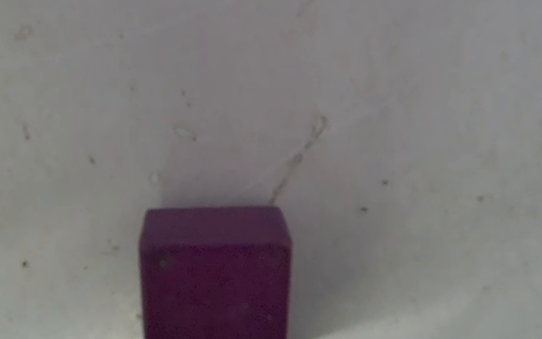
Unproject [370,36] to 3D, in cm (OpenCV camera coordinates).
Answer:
(1.9, -2.5, 8.5)

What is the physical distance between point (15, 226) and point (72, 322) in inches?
1.06

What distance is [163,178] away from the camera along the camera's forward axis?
92mm

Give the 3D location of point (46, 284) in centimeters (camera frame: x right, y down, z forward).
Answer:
(-5.5, 2.6, 9.9)

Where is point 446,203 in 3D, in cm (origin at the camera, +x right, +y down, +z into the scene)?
(3.7, 0.6, 9.9)

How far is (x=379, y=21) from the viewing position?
3.32 inches

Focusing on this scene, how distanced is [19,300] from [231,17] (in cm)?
8.2

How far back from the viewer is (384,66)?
87 millimetres

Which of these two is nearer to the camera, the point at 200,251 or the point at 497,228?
the point at 200,251

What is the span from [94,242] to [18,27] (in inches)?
1.86

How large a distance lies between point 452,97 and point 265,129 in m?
0.038

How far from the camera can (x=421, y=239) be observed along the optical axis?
0.101 metres

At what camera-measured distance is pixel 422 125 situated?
3.63 inches

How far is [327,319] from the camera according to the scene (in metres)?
0.108

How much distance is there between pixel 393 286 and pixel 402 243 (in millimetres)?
11

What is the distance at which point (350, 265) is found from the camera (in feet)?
0.337

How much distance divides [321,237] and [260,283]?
2.2 centimetres

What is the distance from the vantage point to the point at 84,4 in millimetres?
79

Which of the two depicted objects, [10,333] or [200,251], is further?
[10,333]

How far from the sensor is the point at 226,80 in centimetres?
8.6
